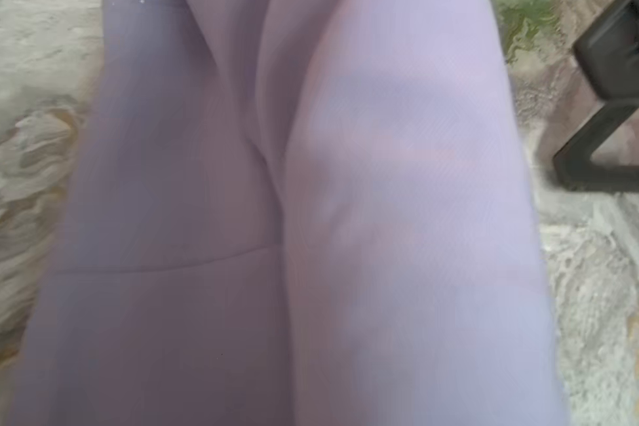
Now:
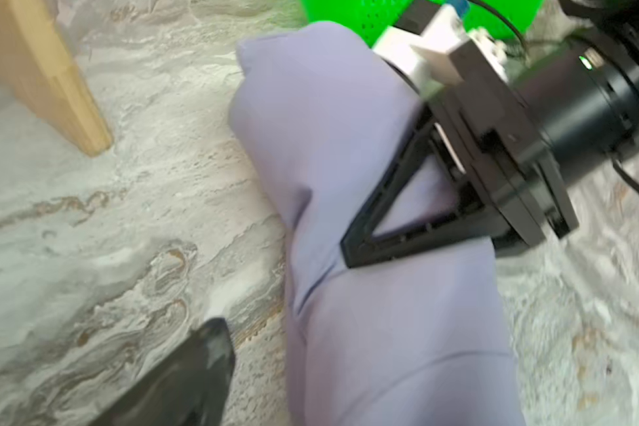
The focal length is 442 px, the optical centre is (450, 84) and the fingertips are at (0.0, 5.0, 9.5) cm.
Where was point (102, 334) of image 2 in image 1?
out of view
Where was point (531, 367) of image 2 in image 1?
[576, 352]
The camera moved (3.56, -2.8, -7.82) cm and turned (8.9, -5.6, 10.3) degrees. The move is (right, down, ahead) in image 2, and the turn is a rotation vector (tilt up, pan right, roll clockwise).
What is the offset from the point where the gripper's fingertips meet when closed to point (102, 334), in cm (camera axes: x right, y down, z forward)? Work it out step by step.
Same point in image 1: out of view, so can't triangulate
Estimated depth ≈ 19.9 cm
Right of the camera ≈ -15.7 cm
Down from the camera ≈ 10.6 cm
From the fingertips = (right, down, depth) - fingertips = (-15.7, 10.6, 19.9) - (0.0, 5.0, 9.5) = (-15.7, 5.6, 10.4) cm
Between the fingers? no
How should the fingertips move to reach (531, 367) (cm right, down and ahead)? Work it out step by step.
Same point in image 1: (576, 352)
Lens distortion: small
Corrected for the turn = (576, 352) rotated by (-8.9, 5.6, -10.3) degrees = (703, 434)
Parallax in x = 703 - 531 = 172 px
Pixels from centre = 703 - 450 = 253 px
Depth = (focal length * move right - pixels from centre * move ahead) / parallax = (442 * 3.56 - 253 * (-7.82)) / 172 = (1573.52 - (-1978.46)) / 172 = 3551.98 / 172 = 20.7 cm
Right of the camera ≈ 3.7 cm
Down from the camera ≈ 12.5 cm
From the fingertips = (right, down, depth) - fingertips = (3.7, 12.5, 20.7) - (0.0, 5.0, 9.5) = (3.7, 7.5, 11.2) cm
Between the fingers? no
